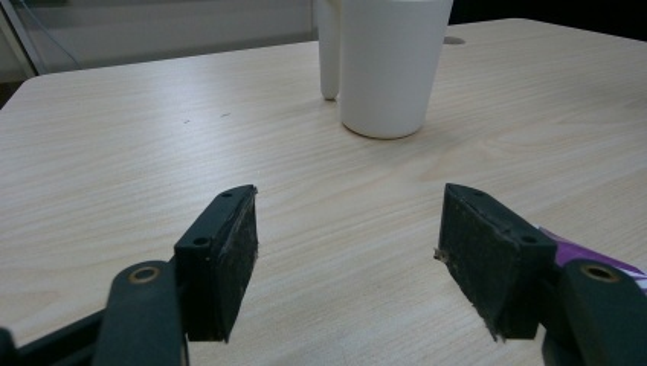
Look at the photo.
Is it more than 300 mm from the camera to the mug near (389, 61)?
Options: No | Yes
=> No
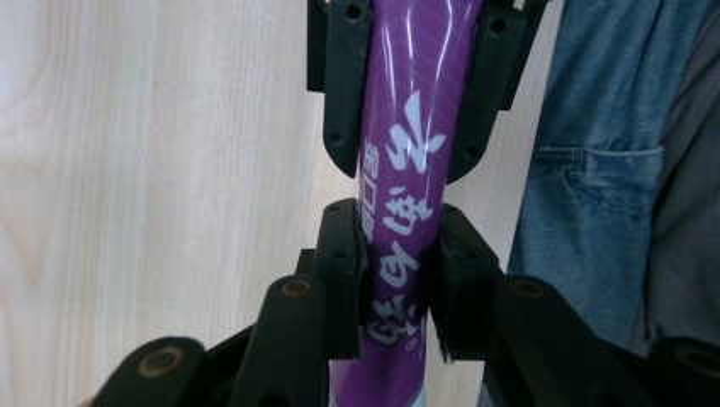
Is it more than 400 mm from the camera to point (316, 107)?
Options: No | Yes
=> No
